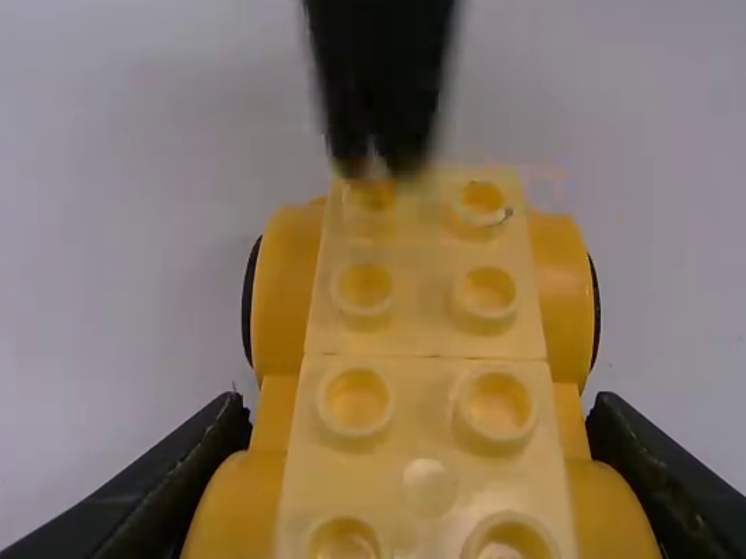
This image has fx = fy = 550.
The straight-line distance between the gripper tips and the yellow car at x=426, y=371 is 3 centimeters.
